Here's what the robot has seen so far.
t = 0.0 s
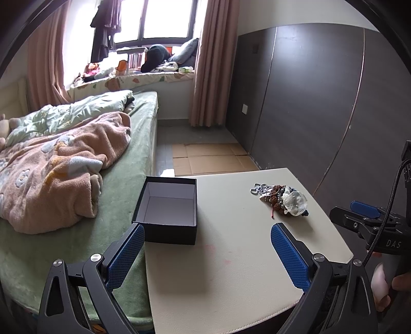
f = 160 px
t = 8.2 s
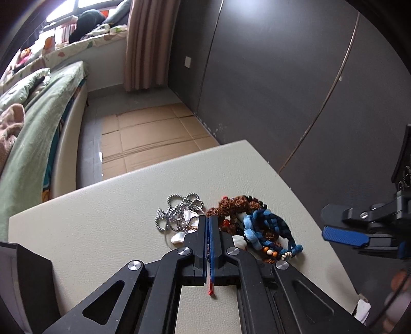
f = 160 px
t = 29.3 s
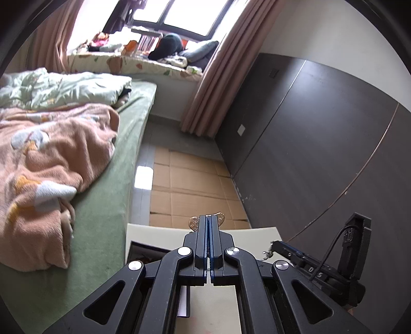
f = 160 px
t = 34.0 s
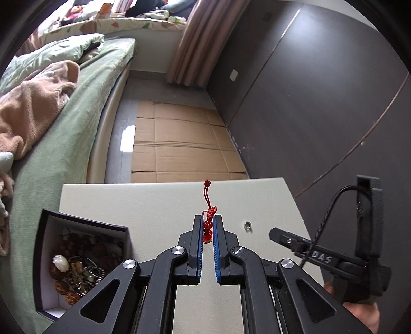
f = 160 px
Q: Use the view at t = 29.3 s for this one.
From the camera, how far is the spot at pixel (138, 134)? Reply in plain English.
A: The spot at pixel (138, 134) sits 57.0 cm from the camera.
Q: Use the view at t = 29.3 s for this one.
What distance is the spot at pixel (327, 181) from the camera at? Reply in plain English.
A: The spot at pixel (327, 181) lies at roughly 60.2 cm from the camera.
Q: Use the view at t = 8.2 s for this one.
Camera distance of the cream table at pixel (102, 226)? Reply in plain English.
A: The distance from the camera to the cream table at pixel (102, 226) is 13.6 cm.
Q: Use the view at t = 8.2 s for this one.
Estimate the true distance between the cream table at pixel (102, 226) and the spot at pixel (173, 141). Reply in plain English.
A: Measured in 3D, the distance from the cream table at pixel (102, 226) to the spot at pixel (173, 141) is 79.9 cm.
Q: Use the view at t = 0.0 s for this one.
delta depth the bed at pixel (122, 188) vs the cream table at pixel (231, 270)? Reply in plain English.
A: The distance from the camera to the bed at pixel (122, 188) exceeds that to the cream table at pixel (231, 270) by 11.4 cm.
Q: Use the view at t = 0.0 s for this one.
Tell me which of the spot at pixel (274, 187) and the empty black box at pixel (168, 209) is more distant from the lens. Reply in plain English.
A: Between the spot at pixel (274, 187) and the empty black box at pixel (168, 209), the object deeper in the scene is the spot at pixel (274, 187).
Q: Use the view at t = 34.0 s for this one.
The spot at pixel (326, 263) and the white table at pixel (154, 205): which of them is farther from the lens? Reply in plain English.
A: Of the pair the spot at pixel (326, 263) and the white table at pixel (154, 205), the one farther out is the white table at pixel (154, 205).
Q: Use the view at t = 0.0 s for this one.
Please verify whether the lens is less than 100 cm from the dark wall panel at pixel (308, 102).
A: Yes.
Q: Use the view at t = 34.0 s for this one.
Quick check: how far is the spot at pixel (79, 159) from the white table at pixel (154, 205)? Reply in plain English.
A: Measured point to point, the spot at pixel (79, 159) and the white table at pixel (154, 205) are 20.4 cm apart.
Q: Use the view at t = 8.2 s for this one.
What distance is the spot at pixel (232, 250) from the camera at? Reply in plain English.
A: The spot at pixel (232, 250) sits 7.9 cm from the camera.
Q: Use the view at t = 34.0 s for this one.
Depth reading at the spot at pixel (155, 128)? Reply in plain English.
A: Measured from the camera, the spot at pixel (155, 128) is 92.0 cm away.
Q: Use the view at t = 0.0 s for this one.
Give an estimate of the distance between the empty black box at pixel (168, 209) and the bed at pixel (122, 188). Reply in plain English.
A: Measured point to point, the empty black box at pixel (168, 209) and the bed at pixel (122, 188) are 13.5 cm apart.
